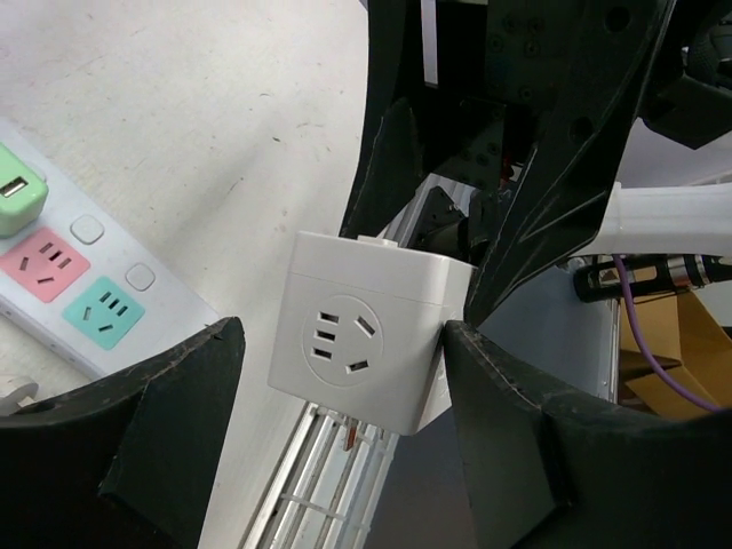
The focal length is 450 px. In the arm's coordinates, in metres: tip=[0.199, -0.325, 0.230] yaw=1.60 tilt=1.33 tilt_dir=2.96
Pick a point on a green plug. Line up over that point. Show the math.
Green plug: at (24, 191)
Going straight down, the gripper lands at: (341, 329)
Error right in the image ~ -0.092 m
Error up in the image ~ 0.079 m
Image right, in the arm's axes = (cos(yaw), sin(yaw)) = (cos(1.60), sin(1.60)) = (-0.029, 1.000)
Image up, in the arm's axes = (-sin(yaw), cos(yaw)) = (-1.000, -0.029)
Move = error right * image right + error up * image up = -0.092 * (-0.029, 1.000) + 0.079 * (-1.000, -0.029) = (-0.076, -0.094) m
Goal = tip + move = (0.199, -0.325) + (-0.076, -0.094) = (0.123, -0.419) m
Distance to move = sqrt((-0.076)**2 + (-0.094)**2) = 0.121 m
Already lined up (within 0.02 m)? 0.121 >= 0.02, so no
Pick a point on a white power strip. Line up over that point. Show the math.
White power strip: at (82, 286)
Going straight down, the gripper lands at: (341, 329)
Error right in the image ~ -0.052 m
Error up in the image ~ 0.052 m
Image right, in the arm's axes = (cos(yaw), sin(yaw)) = (cos(1.60), sin(1.60)) = (-0.029, 1.000)
Image up, in the arm's axes = (-sin(yaw), cos(yaw)) = (-1.000, -0.029)
Move = error right * image right + error up * image up = -0.052 * (-0.029, 1.000) + 0.052 * (-1.000, -0.029) = (-0.050, -0.054) m
Goal = tip + move = (0.199, -0.325) + (-0.050, -0.054) = (0.149, -0.379) m
Distance to move = sqrt((-0.050)**2 + (-0.054)**2) = 0.074 m
Already lined up (within 0.02 m)? 0.074 >= 0.02, so no
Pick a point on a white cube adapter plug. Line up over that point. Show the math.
White cube adapter plug: at (370, 303)
Going straight down, the gripper lands at: (341, 329)
Error right in the image ~ 0.003 m
Error up in the image ~ 0.008 m
Image right, in the arm's axes = (cos(yaw), sin(yaw)) = (cos(1.60), sin(1.60)) = (-0.029, 1.000)
Image up, in the arm's axes = (-sin(yaw), cos(yaw)) = (-1.000, -0.029)
Move = error right * image right + error up * image up = 0.003 * (-0.029, 1.000) + 0.008 * (-1.000, -0.029) = (-0.008, 0.003) m
Goal = tip + move = (0.199, -0.325) + (-0.008, 0.003) = (0.191, -0.322) m
Distance to move = sqrt((-0.008)**2 + 0.003**2) = 0.009 m
Already lined up (within 0.02 m)? 0.009 < 0.02, so yes
